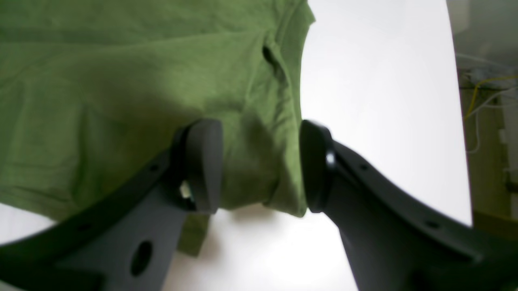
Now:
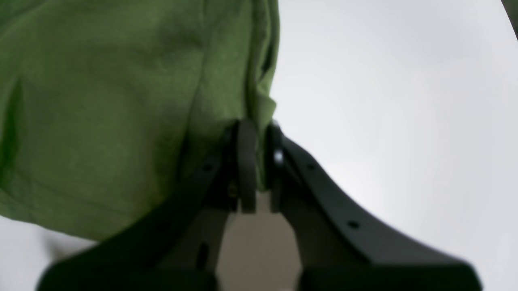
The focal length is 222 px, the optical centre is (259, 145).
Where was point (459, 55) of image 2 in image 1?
[411, 134]
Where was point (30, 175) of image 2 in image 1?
[101, 192]
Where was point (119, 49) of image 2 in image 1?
[179, 104]
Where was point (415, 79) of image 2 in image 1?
[380, 148]
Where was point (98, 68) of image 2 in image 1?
[161, 117]
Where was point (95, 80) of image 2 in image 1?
[157, 125]
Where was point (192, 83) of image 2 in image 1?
[230, 137]
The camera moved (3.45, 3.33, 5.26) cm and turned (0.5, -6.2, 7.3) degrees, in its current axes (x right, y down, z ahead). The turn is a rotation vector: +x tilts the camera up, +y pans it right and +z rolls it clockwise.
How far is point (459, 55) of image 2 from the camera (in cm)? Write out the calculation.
In image 1: (411, 134)
Lens distortion: small
Without the rotation = (411, 134) rotated by (-0.5, 6.2, -7.3) degrees = (446, 113)
Shift in y = 113 - 55 = 58 px
Pixels from centre = 113 - 145 = -32 px
Depth = (focal length * move down - pixels from centre * move ahead) / shift = (222 * 3.33 - (-32) * 5.26) / 58 = (739.26 - (-168.32)) / 58 = 907.58 / 58 = 15.6 cm
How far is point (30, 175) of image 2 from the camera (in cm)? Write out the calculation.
In image 1: (101, 192)
Lens distortion: small
Without the rotation = (101, 192) rotated by (-0.5, 6.2, -7.3) degrees = (141, 208)
Shift in x = 141 - 30 = 111 px
Pixels from centre = 141 - 259 = -118 px
Depth = (focal length * move right - pixels from centre * move ahead) / shift = (222 * 3.45 - (-118) * 5.26) / 111 = (765.9 - (-620.68)) / 111 = 1386.58 / 111 = 12.5 cm
